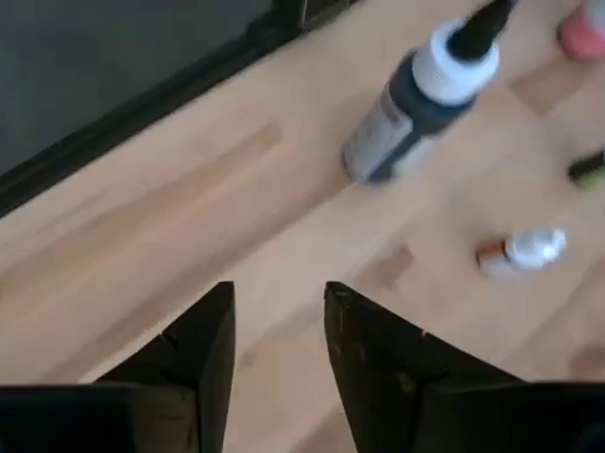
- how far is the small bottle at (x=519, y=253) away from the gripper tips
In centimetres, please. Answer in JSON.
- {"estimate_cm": 15.1}
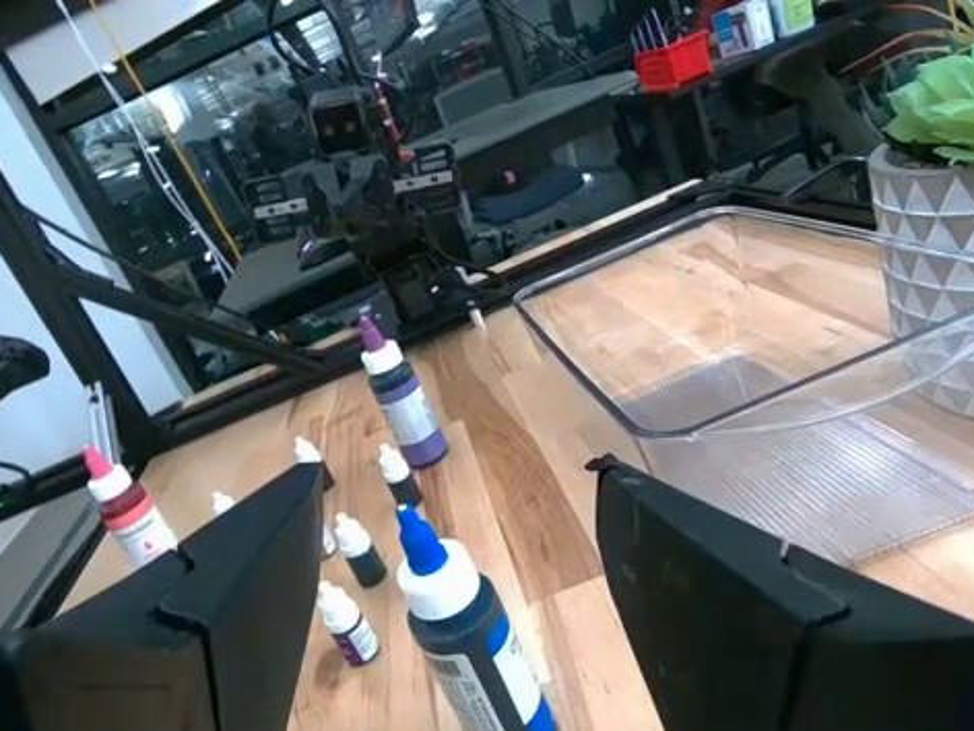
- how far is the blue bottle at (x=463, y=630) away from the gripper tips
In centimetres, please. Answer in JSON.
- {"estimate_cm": 14.5}
